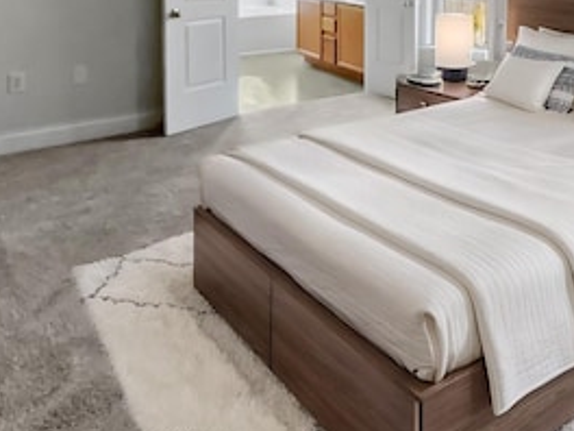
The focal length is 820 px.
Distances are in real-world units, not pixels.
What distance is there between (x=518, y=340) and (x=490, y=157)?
1162 millimetres

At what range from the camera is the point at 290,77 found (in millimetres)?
8729

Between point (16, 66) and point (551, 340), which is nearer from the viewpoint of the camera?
point (551, 340)

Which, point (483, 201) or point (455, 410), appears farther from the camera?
point (483, 201)

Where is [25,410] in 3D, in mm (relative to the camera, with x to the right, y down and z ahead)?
(-737, 559, 2615)

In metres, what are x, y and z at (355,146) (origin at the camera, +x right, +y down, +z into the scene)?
(0.27, -0.27, 3.22)

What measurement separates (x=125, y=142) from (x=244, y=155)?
2917 millimetres

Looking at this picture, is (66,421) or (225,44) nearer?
(66,421)

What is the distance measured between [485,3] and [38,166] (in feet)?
10.6

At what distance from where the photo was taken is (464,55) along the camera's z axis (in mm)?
5127

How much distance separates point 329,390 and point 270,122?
437 centimetres

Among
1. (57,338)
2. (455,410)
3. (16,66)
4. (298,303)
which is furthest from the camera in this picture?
(16,66)

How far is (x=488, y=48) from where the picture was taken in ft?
18.9

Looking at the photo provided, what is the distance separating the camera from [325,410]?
2.29 metres

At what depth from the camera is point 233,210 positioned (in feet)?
9.70

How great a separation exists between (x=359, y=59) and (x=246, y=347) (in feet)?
19.3

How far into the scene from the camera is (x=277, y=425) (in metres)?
2.40

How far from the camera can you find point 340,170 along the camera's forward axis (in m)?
2.95

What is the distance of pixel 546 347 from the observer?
2042 millimetres

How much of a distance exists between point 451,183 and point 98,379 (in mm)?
1269

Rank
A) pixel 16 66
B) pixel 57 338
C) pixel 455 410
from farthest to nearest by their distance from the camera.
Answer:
1. pixel 16 66
2. pixel 57 338
3. pixel 455 410

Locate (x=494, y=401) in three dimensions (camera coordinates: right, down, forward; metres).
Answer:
(0.50, 0.44, 1.94)

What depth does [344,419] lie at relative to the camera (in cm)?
219
